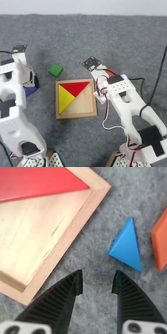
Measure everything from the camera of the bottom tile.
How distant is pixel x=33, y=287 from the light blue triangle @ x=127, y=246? approximately 8.7 cm
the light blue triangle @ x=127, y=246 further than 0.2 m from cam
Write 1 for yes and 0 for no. 0
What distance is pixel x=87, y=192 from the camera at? approximately 12.2 cm
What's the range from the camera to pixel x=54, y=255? approximately 12.9 cm
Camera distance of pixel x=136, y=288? approximately 10.2 cm
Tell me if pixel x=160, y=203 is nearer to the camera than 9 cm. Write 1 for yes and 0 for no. 0
